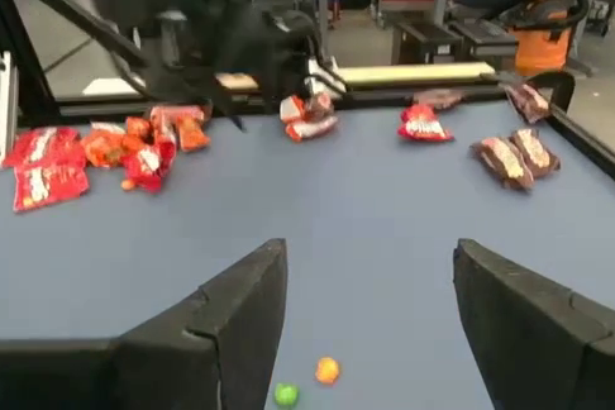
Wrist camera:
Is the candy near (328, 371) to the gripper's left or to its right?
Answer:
left
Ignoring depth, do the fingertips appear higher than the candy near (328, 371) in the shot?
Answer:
yes
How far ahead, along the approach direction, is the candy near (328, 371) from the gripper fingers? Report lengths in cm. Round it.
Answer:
12
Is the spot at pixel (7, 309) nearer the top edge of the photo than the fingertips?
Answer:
no
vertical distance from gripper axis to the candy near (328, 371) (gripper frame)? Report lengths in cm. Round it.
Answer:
16 down
